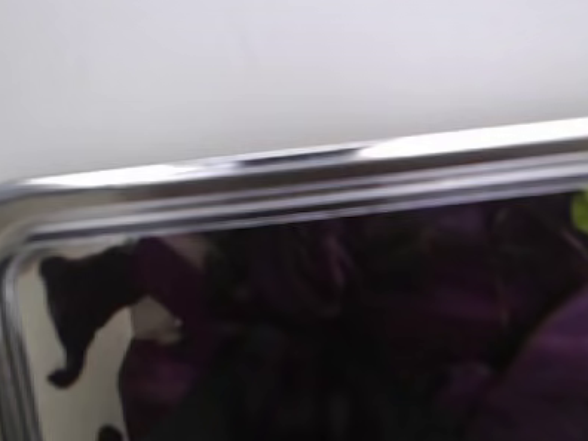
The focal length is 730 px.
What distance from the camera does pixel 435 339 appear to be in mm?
120

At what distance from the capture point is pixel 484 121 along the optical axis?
0.142 meters

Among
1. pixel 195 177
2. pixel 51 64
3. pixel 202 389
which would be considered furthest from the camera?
pixel 51 64

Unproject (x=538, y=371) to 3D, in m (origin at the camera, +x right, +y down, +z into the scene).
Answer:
(0.042, 0.026, 0.124)

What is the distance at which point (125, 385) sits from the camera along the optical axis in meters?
0.131

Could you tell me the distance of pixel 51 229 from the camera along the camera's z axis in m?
0.120

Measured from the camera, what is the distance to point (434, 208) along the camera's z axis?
4.41 inches

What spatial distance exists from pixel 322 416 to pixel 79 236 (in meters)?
0.050

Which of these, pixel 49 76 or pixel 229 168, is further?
pixel 49 76

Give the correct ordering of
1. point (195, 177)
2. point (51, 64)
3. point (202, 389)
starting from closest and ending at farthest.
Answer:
point (202, 389) → point (195, 177) → point (51, 64)

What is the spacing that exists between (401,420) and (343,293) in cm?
3.1

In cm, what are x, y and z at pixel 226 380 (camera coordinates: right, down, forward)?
(-0.9, 2.2, 10.1)

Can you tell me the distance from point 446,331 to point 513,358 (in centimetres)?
1.4

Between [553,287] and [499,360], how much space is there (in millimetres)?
15

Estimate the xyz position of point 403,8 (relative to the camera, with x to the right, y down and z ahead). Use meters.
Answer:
(0.021, -0.041, 0.139)

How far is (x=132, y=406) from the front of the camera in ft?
0.427

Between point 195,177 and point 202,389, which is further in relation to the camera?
point 195,177

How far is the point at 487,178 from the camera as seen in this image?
0.114 m

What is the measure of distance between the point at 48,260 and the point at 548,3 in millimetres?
102

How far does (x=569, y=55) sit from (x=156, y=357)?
0.096 meters

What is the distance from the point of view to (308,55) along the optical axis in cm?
14.1

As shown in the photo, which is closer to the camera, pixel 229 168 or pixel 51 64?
pixel 229 168

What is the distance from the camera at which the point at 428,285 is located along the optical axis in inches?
4.53
